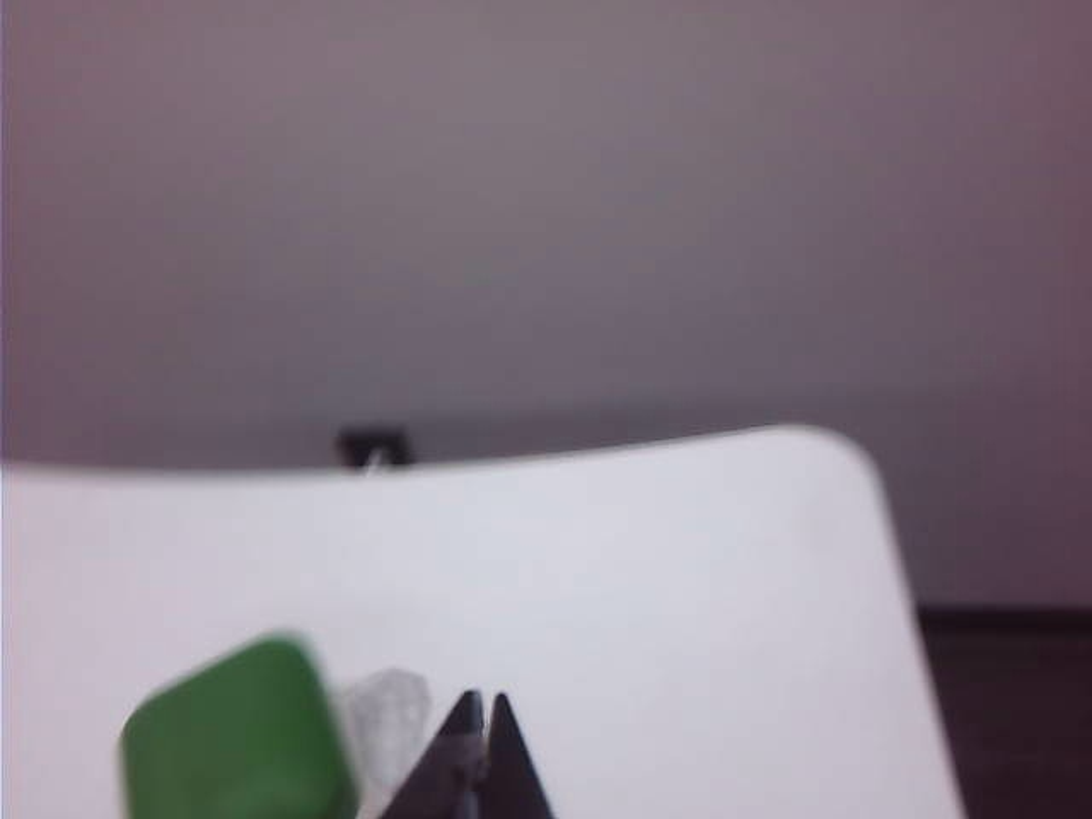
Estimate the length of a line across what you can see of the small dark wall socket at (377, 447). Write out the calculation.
Real size ≈ 9.6 cm
Edges: (336, 447), (408, 447)
Apparent size = 408 − 336 = 72 px
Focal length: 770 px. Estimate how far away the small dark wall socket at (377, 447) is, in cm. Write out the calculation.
Depth = focal length × real size / apparent size = 770 × 9.6 / 72 = 102.7 cm
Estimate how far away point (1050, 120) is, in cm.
61.7
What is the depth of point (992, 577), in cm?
103.1
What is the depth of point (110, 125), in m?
0.730
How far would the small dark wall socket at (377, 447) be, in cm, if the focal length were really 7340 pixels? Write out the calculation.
Depth = focal length × real size / apparent size = 7340 × 9.6 / 72 = 978.7 cm
